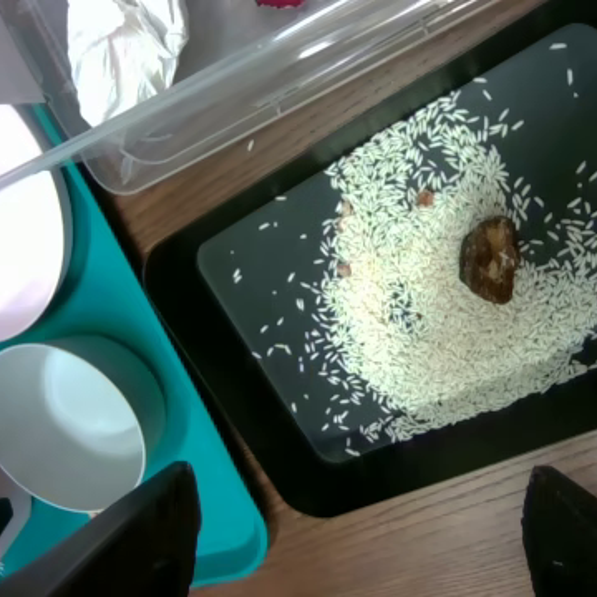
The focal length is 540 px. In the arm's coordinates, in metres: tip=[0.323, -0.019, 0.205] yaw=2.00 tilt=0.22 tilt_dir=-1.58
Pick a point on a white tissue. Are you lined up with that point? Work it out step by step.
White tissue: at (128, 33)
Spot straight below the gripper: (437, 235)
Offset right in the image ≈ -0.144 m
Offset up in the image ≈ 0.098 m
Image right, in the arm's axes = (cos(yaw), sin(yaw)) = (cos(2.00), sin(2.00)) = (-0.416, 0.909)
Image up, in the arm's axes = (-sin(yaw), cos(yaw)) = (-0.909, -0.416)
Move = offset right * image right + offset up * image up = -0.144 * (-0.416, 0.909) + 0.098 * (-0.909, -0.416) = (-0.029, -0.172) m
New position = tip + move = (0.323, -0.019) + (-0.029, -0.172) = (0.294, -0.191) m
Length of the move = sqrt((-0.029)^2 + (-0.172)^2) = 0.174 m
Lined up (within 0.02 m)? 0.174 >= 0.02, so no
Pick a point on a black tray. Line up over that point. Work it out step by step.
Black tray: at (218, 309)
Spot straight below the gripper: (437, 235)
Offset right in the image ≈ -0.132 m
Offset up in the image ≈ -0.053 m
Image right, in the arm's axes = (cos(yaw), sin(yaw)) = (cos(2.00), sin(2.00)) = (-0.416, 0.909)
Image up, in the arm's axes = (-sin(yaw), cos(yaw)) = (-0.909, -0.416)
Move = offset right * image right + offset up * image up = -0.132 * (-0.416, 0.909) + (-0.053) * (-0.909, -0.416) = (0.103, -0.098) m
New position = tip + move = (0.323, -0.019) + (0.103, -0.098) = (0.426, -0.117) m
Length of the move = sqrt(0.103^2 + (-0.098)^2) = 0.142 m
Already lined up (within 0.02 m)? 0.142 >= 0.02, so no
